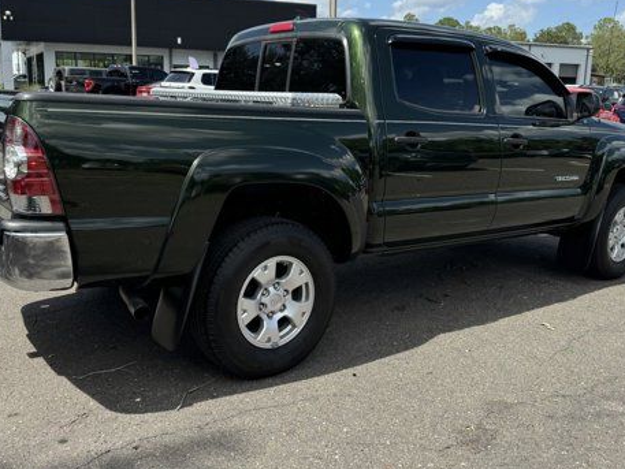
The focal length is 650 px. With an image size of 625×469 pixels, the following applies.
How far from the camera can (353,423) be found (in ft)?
10.6

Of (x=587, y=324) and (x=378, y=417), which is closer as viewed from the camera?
(x=378, y=417)

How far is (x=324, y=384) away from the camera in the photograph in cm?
361

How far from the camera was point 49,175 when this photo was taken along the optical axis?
9.05ft

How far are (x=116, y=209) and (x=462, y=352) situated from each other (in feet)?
7.64

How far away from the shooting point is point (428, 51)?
4.21 m

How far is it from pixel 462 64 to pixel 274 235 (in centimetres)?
195

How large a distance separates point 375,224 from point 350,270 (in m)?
1.87

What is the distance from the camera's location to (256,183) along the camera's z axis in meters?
3.31

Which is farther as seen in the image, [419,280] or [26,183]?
[419,280]

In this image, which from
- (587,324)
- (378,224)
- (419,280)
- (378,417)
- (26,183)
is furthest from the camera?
(419,280)

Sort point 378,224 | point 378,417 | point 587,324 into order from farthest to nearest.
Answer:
point 587,324 > point 378,224 > point 378,417

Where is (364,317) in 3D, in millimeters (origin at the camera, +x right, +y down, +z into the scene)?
(364, 584, 4642)

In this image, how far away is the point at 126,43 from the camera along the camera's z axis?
140ft

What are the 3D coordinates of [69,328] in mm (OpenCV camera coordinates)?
(-1570, 608, 4192)

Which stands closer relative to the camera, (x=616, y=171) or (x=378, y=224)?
(x=378, y=224)

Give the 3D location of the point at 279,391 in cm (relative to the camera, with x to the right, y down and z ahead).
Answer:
(-18, 84, 352)

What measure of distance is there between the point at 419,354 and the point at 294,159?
1.50 m

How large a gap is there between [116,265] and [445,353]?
2.11 m

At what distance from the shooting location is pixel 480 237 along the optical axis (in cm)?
465

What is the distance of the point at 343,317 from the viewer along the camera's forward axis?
4617 millimetres

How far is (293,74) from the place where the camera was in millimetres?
4385

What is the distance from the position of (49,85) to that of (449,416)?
28.3 m
